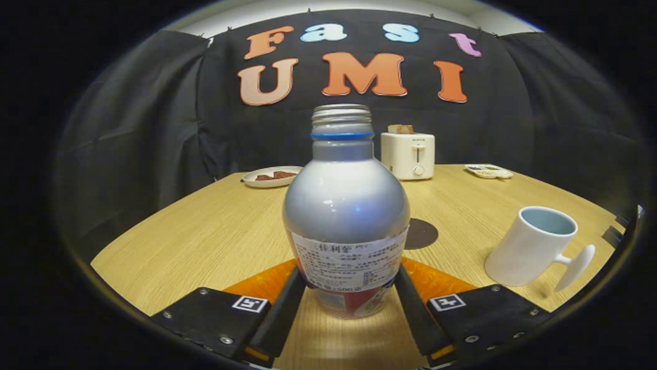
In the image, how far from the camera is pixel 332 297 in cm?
10.4

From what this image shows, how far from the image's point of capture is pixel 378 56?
587 mm

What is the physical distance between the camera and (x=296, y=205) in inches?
3.63

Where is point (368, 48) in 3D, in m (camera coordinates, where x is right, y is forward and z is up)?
(0.133, 0.581, 0.577)

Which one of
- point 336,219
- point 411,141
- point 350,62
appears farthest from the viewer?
point 350,62

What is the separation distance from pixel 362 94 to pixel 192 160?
782 millimetres

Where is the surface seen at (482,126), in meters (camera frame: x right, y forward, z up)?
(0.577, 0.585, 0.261)

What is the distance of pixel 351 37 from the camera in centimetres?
57.3

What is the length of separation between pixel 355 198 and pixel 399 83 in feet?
2.348

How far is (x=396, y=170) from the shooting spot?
464 mm

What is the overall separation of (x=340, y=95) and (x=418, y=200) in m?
0.539

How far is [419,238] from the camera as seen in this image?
8.82 inches

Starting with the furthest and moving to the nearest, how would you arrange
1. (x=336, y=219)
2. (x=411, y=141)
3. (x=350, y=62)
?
(x=350, y=62) → (x=411, y=141) → (x=336, y=219)

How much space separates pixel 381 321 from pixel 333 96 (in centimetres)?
74.4

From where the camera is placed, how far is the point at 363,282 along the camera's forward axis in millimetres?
94

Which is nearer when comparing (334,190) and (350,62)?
(334,190)

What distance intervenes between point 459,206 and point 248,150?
0.801 m

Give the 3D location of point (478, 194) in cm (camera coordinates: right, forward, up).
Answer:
(29.5, 32.5, -2.1)

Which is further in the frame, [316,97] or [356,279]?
[316,97]

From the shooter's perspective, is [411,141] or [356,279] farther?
[411,141]

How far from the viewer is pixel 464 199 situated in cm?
31.3

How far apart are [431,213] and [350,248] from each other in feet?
0.818

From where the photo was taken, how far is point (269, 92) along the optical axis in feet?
2.328
